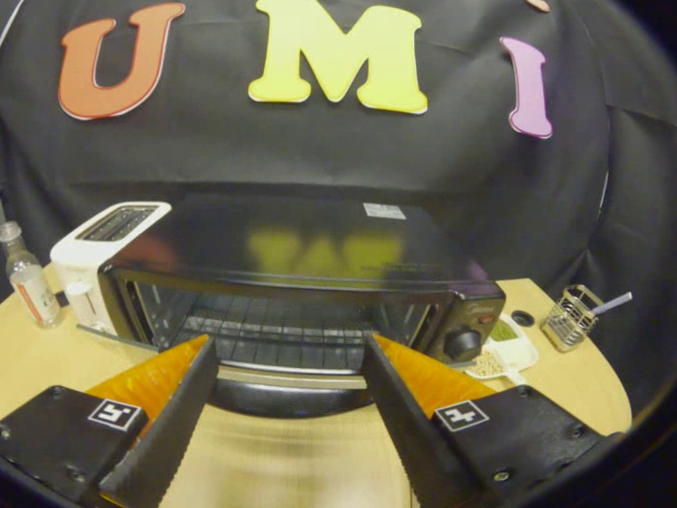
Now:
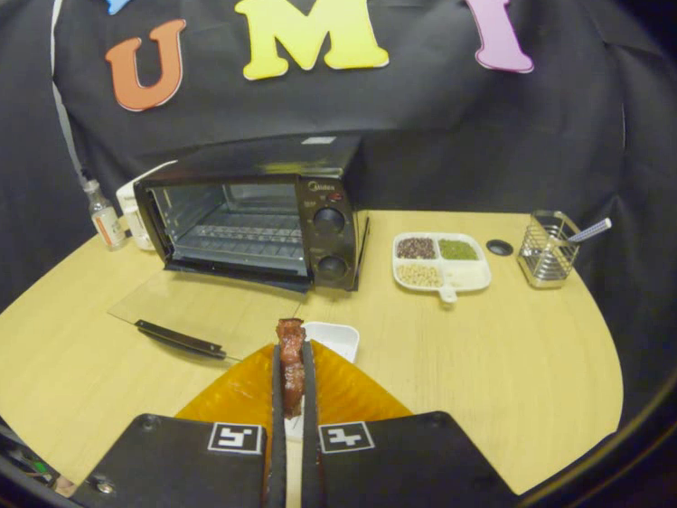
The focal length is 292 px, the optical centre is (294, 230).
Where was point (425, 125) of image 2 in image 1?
[449, 187]
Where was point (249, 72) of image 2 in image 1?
[256, 91]
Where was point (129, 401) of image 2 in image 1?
out of view
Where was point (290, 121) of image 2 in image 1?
[297, 166]
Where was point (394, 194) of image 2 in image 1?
hidden
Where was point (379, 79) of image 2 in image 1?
[411, 129]
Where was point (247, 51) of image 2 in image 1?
[259, 61]
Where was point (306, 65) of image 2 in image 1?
[334, 96]
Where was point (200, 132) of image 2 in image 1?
[167, 163]
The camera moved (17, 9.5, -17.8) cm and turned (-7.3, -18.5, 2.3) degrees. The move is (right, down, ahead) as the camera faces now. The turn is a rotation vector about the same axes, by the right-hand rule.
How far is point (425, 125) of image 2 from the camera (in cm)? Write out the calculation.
Same point in image 1: (449, 187)
Lens distortion: too large to triangulate
Estimated depth: about 56.4 cm
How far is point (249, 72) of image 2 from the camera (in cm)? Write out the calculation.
Same point in image 1: (256, 91)
Lens distortion: too large to triangulate
Estimated depth: about 60.1 cm
